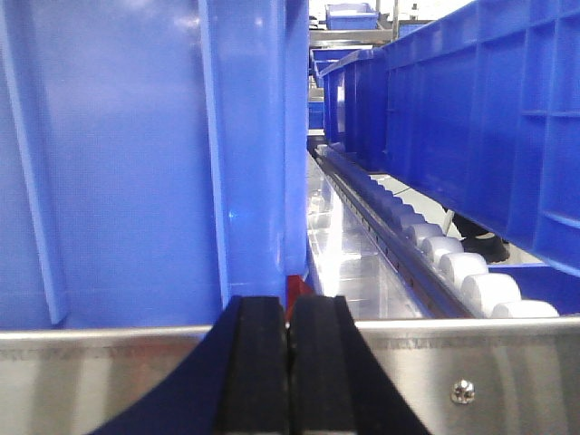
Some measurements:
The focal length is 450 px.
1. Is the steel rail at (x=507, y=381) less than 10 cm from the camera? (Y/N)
N.
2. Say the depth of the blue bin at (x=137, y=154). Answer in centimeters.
18.4
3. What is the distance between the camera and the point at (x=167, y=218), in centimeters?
19.6
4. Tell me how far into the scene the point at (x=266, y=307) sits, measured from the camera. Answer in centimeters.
10.2
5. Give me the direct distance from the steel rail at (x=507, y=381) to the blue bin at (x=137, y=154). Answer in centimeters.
18.1
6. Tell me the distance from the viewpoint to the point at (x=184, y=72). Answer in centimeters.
17.5
